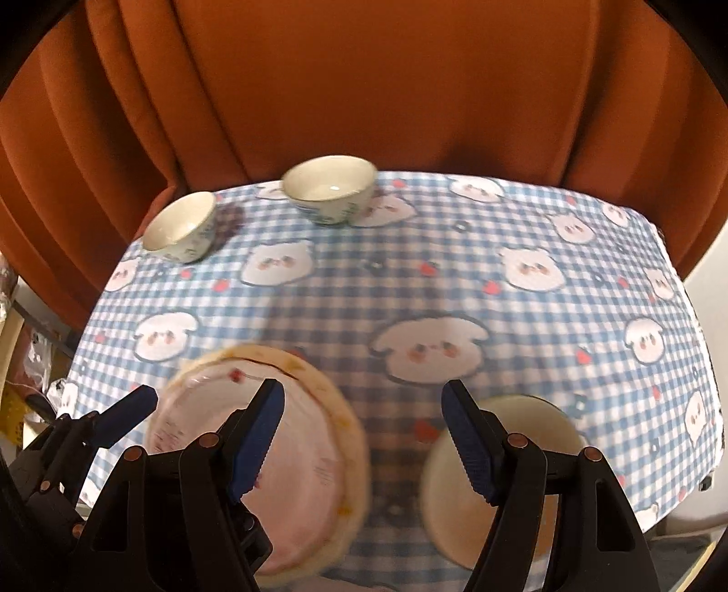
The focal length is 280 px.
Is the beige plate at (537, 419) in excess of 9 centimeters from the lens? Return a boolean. True
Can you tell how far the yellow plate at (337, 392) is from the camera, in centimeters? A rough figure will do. 21 centimeters
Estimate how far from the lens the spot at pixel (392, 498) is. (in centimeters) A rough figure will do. 19 centimeters
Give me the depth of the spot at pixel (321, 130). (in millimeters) 380 millimeters
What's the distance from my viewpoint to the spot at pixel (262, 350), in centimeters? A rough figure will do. 23 centimeters
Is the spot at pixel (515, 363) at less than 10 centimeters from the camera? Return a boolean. False
